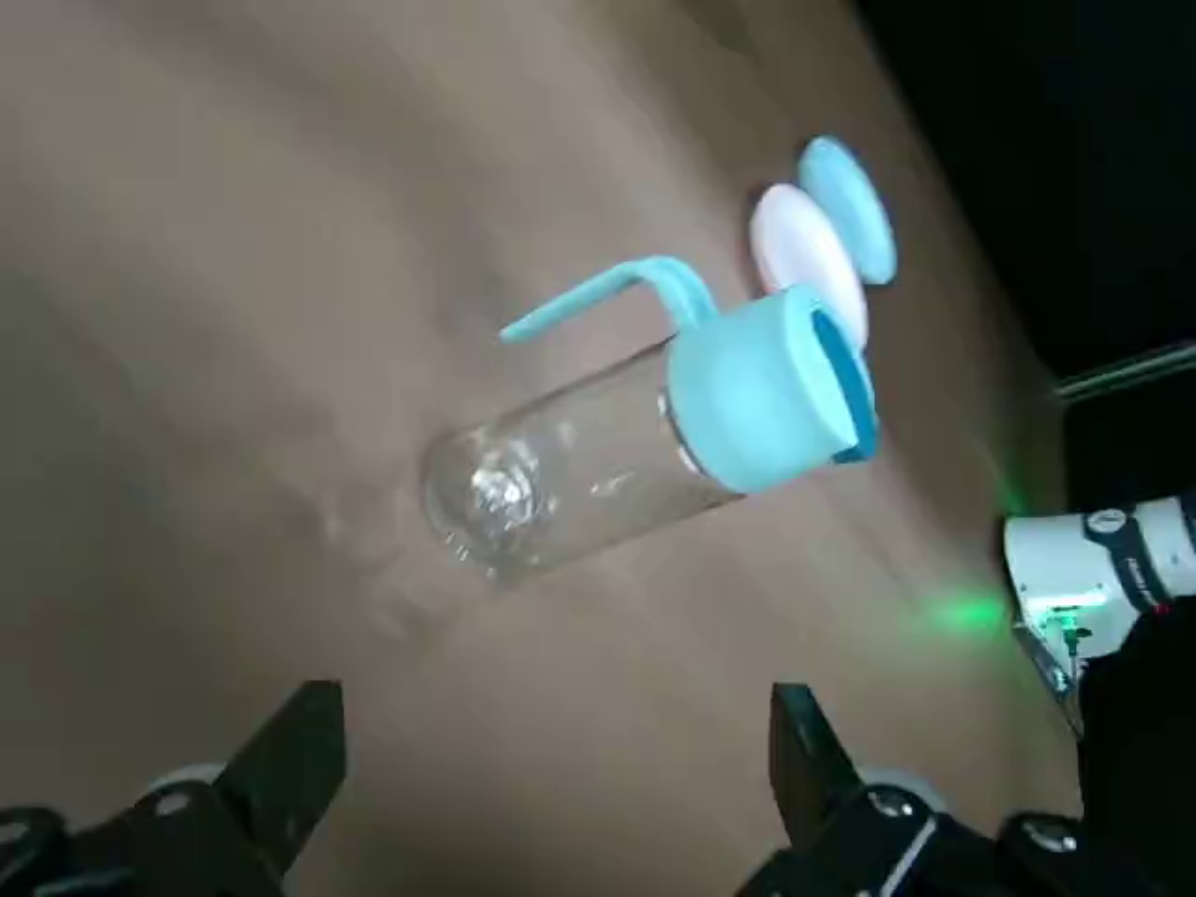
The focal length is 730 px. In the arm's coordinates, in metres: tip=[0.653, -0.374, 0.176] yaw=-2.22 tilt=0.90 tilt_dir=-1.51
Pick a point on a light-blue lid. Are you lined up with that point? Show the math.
Light-blue lid: pixel (770, 387)
Where the gripper would land, going straight down: (268, 726)
Gap right in the image ≈ 0.078 m
Gap up in the image ≈ 0.101 m
Image right, in the arm's axes = (cos(yaw), sin(yaw)) = (cos(-2.22), sin(-2.22)) = (-0.605, -0.797)
Image up, in the arm's axes = (-sin(yaw), cos(yaw)) = (0.797, -0.605)
Move = gap right * image right + gap up * image up = 0.078 * (-0.605, -0.797) + 0.101 * (0.797, -0.605) = (0.033, -0.123) m
Target = tip + move = (0.653, -0.374) + (0.033, -0.123) = (0.686, -0.497) m
Distance to move = sqrt(0.033^2 + (-0.123)^2) = 0.127 m
Lined up (within 0.02 m)? 0.127 >= 0.02, so no
